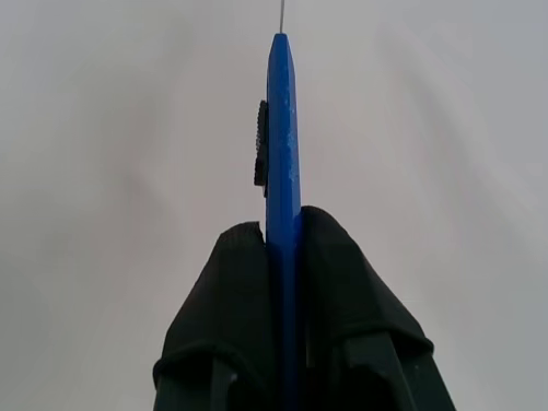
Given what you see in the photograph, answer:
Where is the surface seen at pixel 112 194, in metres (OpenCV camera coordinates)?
(-0.069, -0.005, 0.183)

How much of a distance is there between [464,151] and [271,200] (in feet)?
0.594

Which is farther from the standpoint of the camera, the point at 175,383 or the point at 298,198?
the point at 298,198

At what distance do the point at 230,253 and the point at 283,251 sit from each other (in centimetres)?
1.1

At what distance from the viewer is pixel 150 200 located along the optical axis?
18.3 centimetres

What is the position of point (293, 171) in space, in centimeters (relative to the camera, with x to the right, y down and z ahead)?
(0.4, -0.7, 9.1)

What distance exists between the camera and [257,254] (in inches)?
2.90

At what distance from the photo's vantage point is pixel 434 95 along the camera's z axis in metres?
0.247

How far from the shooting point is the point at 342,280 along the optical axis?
6.7 cm

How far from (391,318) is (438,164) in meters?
0.183

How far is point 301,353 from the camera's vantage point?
0.070 meters

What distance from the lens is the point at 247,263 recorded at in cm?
7.1

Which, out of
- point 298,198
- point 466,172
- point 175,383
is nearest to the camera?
point 175,383

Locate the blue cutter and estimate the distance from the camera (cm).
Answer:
[280, 127], 9.8 cm

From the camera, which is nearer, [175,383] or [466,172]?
[175,383]

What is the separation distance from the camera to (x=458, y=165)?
0.756ft

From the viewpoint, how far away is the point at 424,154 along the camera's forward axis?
229mm
